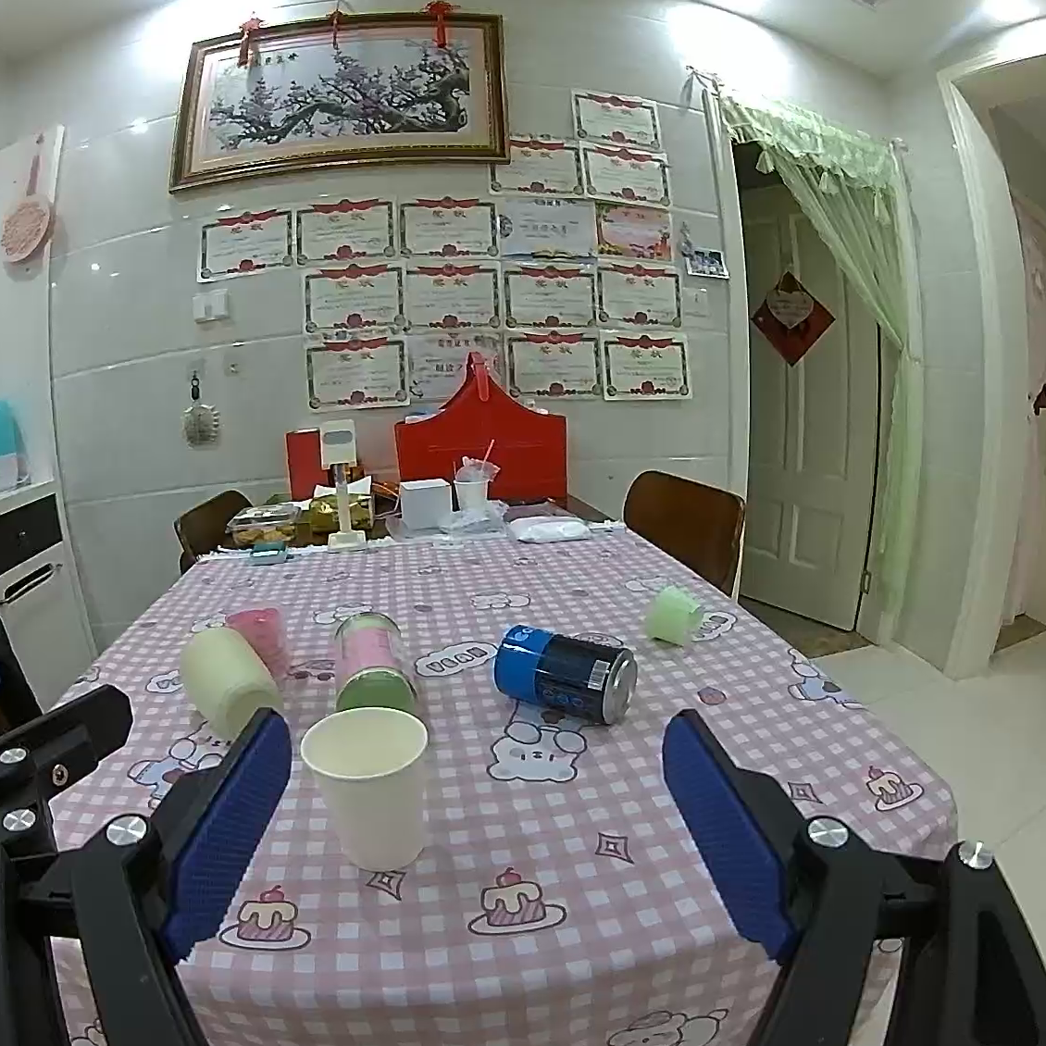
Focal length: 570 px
**Assuming the green cup at (674, 616) and the white paper cup at (366, 754) were identical in real size, which would cover more pixels, the green cup at (674, 616) or the white paper cup at (366, 754)?
(A) the green cup (B) the white paper cup**
B

**If pixel size alone were used to judge real size, would that method overestimate or underestimate the green cup at (674, 616) relative to the white paper cup at (366, 754)?
(A) overestimate (B) underestimate**
B

**Suppose the robot spins its wrist half a turn around the camera's viewing axis. Would the white paper cup at (366, 754) then appear right or left of the green cup at (674, 616)?
(A) left (B) right**
B

**Turning the picture a quarter turn counterclockwise, is the white paper cup at (366, 754) then below or above the green cup at (674, 616)?
(A) below (B) above**
A

